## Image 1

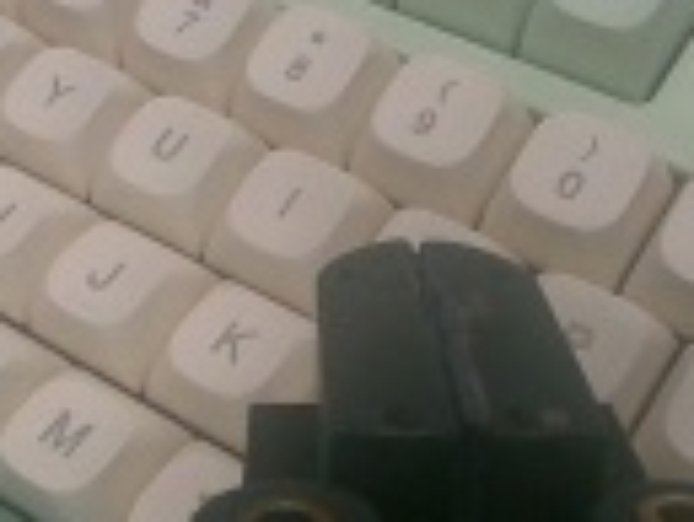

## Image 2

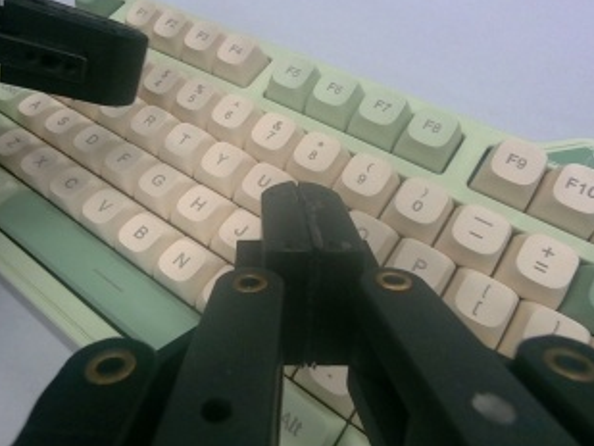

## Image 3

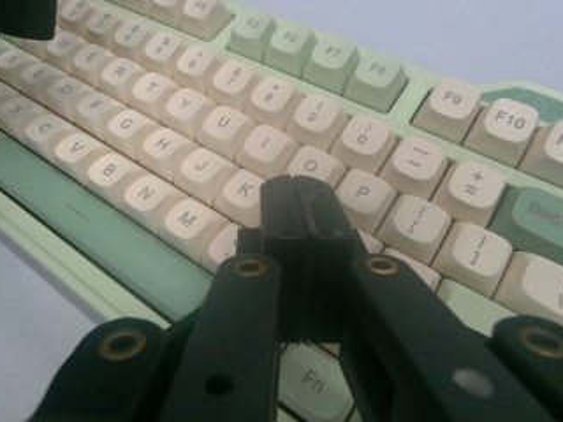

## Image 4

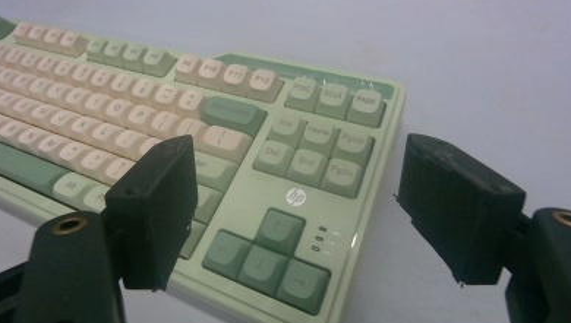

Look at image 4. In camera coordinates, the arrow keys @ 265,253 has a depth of 6 inches.
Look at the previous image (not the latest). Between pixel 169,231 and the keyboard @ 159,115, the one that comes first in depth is pixel 169,231.
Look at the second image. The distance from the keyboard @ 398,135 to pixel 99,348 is 5 inches.
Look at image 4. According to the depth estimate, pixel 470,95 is 9 inches from the camera.
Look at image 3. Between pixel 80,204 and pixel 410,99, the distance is 5 inches.
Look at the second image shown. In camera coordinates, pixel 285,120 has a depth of 6 inches.
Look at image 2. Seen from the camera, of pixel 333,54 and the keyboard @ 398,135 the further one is pixel 333,54.
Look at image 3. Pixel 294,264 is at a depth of 3 inches.
